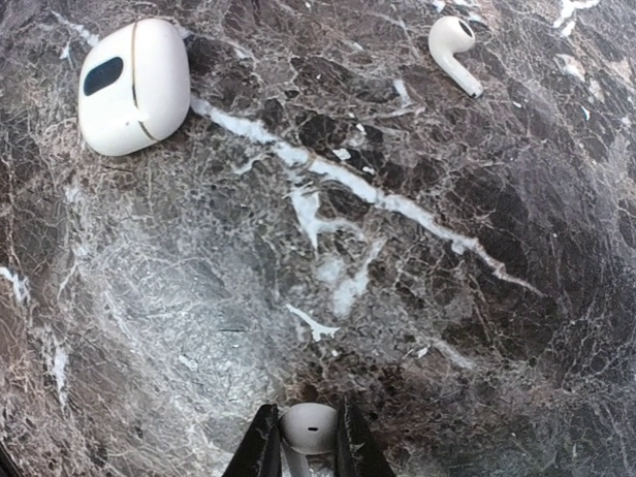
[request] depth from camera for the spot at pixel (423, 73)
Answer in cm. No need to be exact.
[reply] Roughly 12cm.
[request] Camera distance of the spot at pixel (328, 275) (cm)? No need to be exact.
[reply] Roughly 11cm.
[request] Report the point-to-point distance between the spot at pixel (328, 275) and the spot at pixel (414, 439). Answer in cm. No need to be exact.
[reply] Roughly 6cm.
